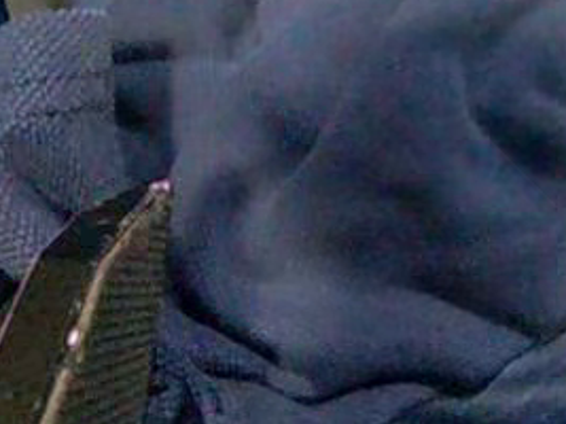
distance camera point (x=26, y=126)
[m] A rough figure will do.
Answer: 0.15 meters
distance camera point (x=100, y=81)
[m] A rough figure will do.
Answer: 0.14 meters
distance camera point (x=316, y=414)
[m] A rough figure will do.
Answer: 0.15 meters
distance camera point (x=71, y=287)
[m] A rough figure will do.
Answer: 0.09 meters
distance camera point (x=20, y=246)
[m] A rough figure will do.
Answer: 0.13 meters
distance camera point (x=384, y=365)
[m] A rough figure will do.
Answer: 0.15 meters
